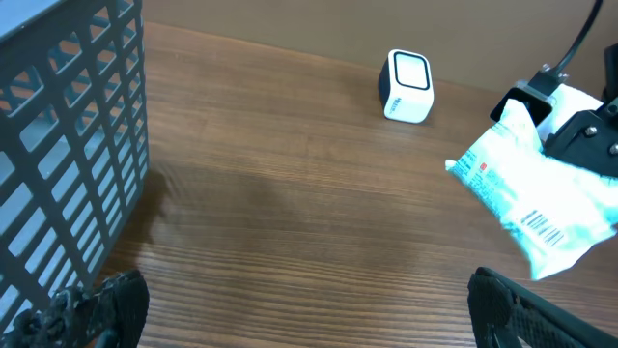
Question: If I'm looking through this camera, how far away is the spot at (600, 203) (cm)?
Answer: 22.8 cm.

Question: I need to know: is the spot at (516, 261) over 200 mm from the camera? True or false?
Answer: True.

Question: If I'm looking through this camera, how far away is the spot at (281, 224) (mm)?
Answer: 401 mm.

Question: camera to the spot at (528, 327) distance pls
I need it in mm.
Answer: 69 mm.

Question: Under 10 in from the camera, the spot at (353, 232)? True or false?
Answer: False.

